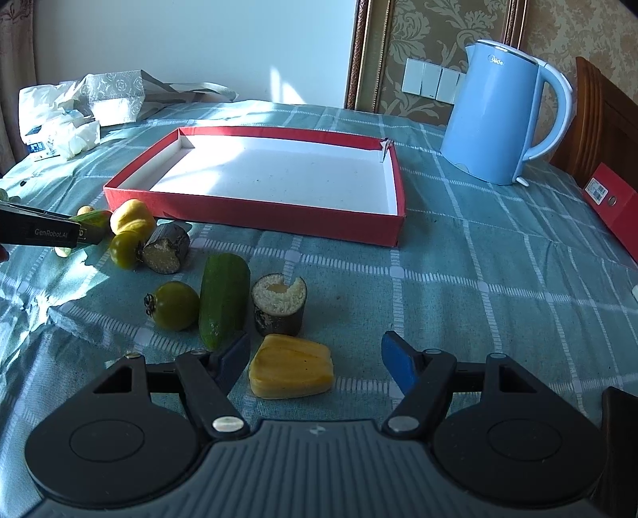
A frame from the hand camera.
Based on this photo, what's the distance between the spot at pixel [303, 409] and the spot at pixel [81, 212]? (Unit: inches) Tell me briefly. Just about 11.7 inches.
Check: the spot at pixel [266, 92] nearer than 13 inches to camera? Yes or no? No
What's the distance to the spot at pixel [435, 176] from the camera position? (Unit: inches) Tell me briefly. Close to 15.6 inches.
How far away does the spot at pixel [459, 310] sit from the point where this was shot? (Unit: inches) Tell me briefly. Approximately 8.9 inches.
